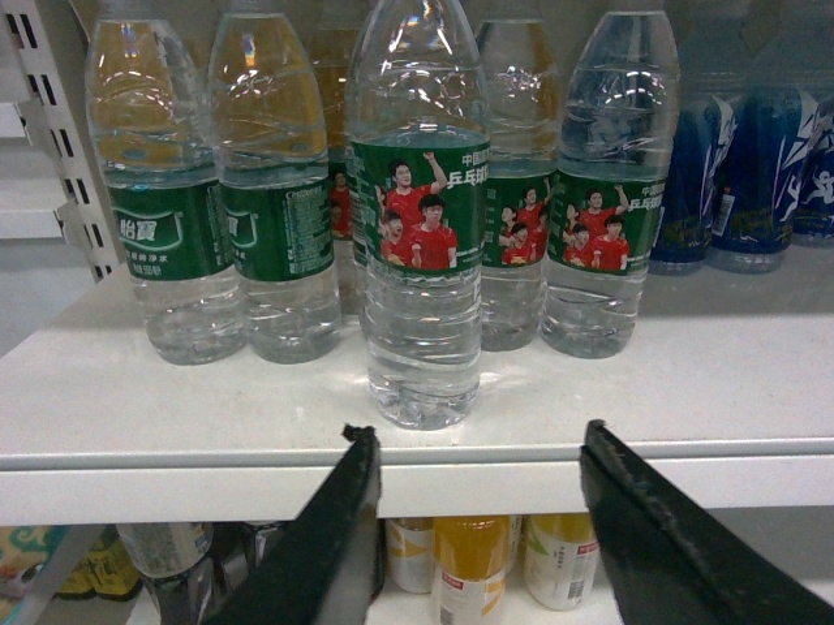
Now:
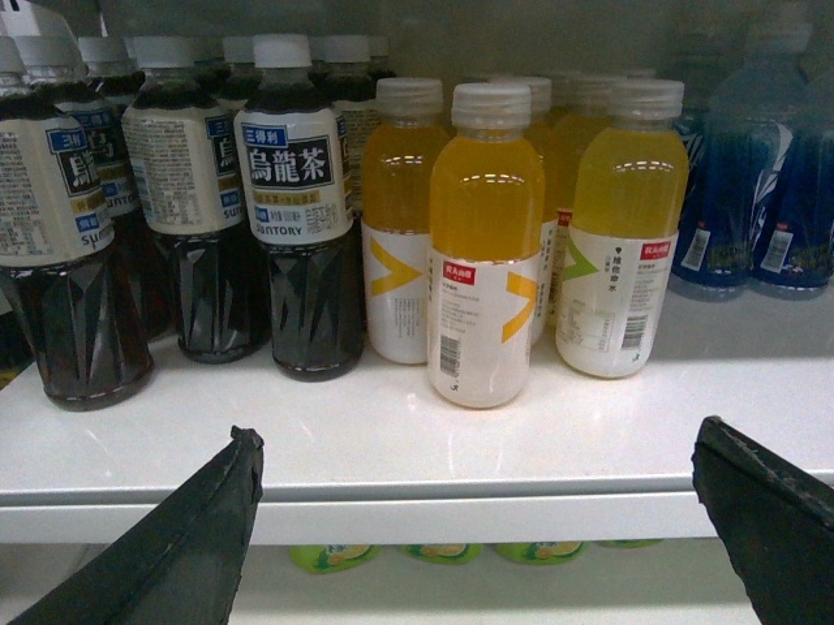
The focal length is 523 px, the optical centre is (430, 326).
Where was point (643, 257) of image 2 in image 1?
[580, 552]
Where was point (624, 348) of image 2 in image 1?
[570, 598]
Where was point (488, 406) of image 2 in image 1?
out of view
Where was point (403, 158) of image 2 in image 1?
hidden
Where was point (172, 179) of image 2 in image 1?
hidden
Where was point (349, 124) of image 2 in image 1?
hidden
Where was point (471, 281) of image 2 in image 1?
[460, 588]
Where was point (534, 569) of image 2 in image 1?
out of view
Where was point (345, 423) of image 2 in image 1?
out of view
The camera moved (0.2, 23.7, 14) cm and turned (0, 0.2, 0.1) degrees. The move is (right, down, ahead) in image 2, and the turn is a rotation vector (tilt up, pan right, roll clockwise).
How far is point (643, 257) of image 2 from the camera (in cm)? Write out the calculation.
In image 1: (580, 552)
Lens distortion: small
Corrected for the turn = (580, 552) rotated by (0, -0.2, -0.1) degrees = (578, 552)
Shift in y = 552 - 257 = 295 px
Pixels from centre = 552 - 326 = 226 px
Depth = (focal length * move down - pixels from centre * move ahead) / shift = (523 * 23.7 - 226 * 14) / 295 = (12395.1 - 3164) / 295 = 9231.1 / 295 = 31.3 cm
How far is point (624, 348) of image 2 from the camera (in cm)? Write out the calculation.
In image 1: (570, 598)
Lens distortion: small
Corrected for the turn = (570, 598) rotated by (0, -0.2, -0.1) degrees = (569, 598)
Shift in y = 598 - 348 = 250 px
Pixels from centre = 598 - 326 = 272 px
Depth = (focal length * move down - pixels from centre * move ahead) / shift = (523 * 23.7 - 272 * 14) / 250 = (12395.1 - 3808) / 250 = 8587.1 / 250 = 34.3 cm
